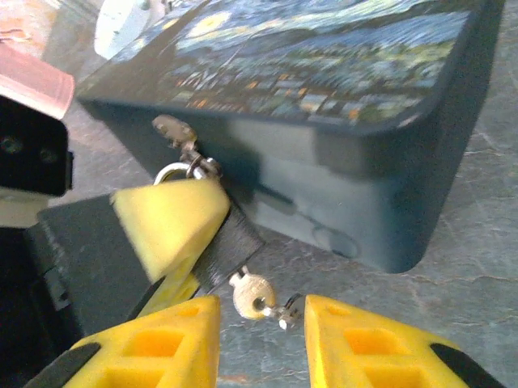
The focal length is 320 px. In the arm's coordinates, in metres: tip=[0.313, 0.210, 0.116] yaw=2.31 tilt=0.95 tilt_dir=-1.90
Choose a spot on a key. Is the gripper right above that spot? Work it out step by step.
Key: pixel (251, 295)
Spot straight below the gripper: (364, 306)
Gap right in the picture ≈ -0.018 m
Gap up in the picture ≈ 0.004 m
Picture right, in the arm's axes = (cos(yaw), sin(yaw)) = (cos(2.31), sin(2.31)) = (-0.674, 0.739)
Picture up, in the arm's axes = (-sin(yaw), cos(yaw)) = (-0.739, -0.674)
Move = gap right × picture right + gap up × picture up = -0.018 × (-0.674, 0.739) + 0.004 × (-0.739, -0.674) = (0.009, -0.016) m
Target = tip + move = (0.313, 0.210) + (0.009, -0.016) = (0.322, 0.194) m
Distance to move = √(0.009² + (-0.016)²) = 0.018 m
Lined up (within 0.02 m)? 0.018 < 0.02, so yes
